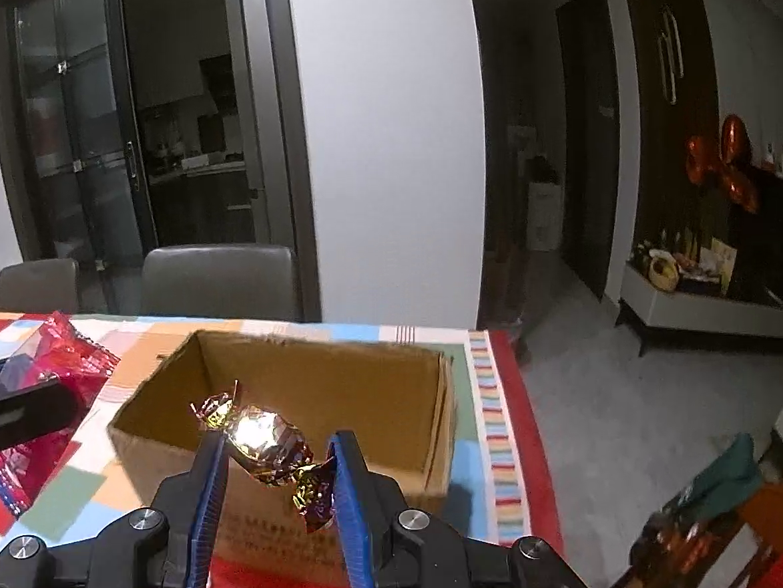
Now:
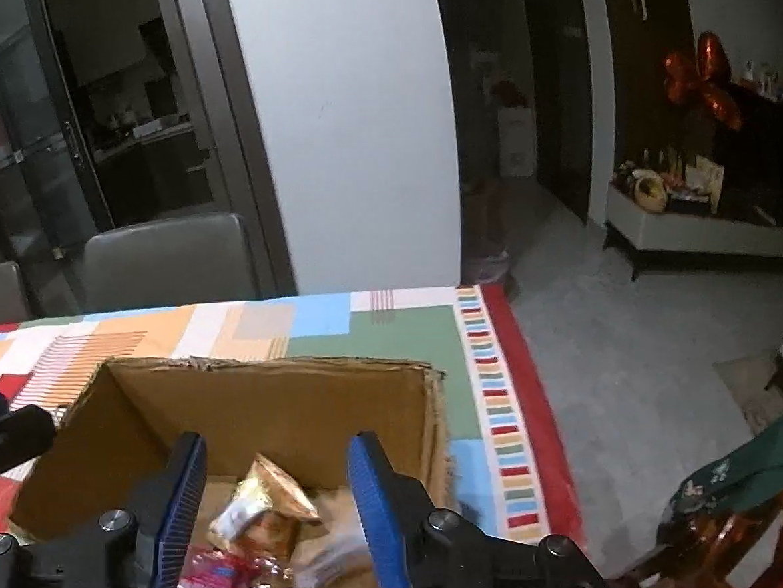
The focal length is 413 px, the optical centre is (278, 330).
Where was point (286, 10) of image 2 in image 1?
[346, 71]
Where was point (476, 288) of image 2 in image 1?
[485, 333]
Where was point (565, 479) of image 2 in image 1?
[544, 475]
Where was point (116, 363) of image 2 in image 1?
[205, 334]
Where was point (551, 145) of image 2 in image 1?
[576, 222]
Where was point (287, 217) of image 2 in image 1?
[322, 263]
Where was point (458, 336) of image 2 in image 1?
[467, 368]
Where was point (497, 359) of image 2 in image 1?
[497, 386]
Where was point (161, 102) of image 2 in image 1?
[210, 138]
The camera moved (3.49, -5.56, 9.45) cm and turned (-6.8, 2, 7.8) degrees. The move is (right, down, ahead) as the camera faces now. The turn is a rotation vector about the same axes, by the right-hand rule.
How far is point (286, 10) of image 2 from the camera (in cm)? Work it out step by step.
Same point in image 1: (346, 71)
Lens distortion: too large to triangulate
Estimated depth ~ 91.7 cm
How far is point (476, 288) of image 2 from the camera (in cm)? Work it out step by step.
Same point in image 1: (485, 333)
Lens distortion: too large to triangulate
Estimated depth ~ 51.8 cm
